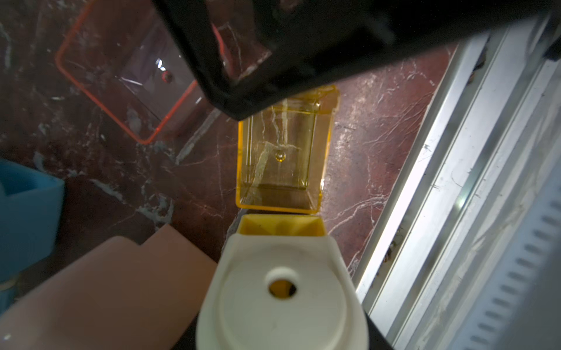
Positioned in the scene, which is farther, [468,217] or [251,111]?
[468,217]

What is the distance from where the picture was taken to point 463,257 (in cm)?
14.3

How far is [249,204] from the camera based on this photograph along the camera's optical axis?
0.128 metres

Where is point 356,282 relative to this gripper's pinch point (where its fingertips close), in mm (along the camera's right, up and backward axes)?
(57, -26, -51)

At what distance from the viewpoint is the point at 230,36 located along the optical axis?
0.114m

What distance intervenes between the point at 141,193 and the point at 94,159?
33mm

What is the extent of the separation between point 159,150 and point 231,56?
2.76 inches

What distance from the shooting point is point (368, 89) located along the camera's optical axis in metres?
0.122

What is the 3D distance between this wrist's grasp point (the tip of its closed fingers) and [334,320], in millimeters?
47

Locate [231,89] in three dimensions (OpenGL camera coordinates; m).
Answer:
(-0.017, 0.027, -0.068)

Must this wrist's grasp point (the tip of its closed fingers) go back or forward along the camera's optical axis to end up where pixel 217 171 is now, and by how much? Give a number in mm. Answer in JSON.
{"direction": "forward", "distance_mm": 32}

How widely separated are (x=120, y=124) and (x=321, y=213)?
13.6 cm

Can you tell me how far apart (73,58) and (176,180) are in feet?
0.280

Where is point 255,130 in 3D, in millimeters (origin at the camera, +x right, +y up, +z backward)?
(-16, 25, -124)

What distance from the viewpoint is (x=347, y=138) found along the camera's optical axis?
12.7 cm

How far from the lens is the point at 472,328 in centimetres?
15.4

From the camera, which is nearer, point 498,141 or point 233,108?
point 233,108

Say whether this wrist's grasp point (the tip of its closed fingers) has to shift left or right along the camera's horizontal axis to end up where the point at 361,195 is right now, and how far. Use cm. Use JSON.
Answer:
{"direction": "right", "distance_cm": 5.6}

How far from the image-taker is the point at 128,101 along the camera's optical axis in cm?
11.8

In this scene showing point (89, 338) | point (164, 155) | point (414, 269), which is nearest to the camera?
point (89, 338)

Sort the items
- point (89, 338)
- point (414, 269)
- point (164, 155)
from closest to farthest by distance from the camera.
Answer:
point (89, 338) < point (164, 155) < point (414, 269)

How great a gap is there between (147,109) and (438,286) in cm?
23.2

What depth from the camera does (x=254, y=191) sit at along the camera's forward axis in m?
0.130

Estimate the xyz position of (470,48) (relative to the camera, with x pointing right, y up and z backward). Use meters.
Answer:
(0.117, 0.072, -0.120)

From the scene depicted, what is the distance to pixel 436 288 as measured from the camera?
0.484ft

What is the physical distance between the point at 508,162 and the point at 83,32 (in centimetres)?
27.4

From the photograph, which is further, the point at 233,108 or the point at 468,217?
the point at 468,217
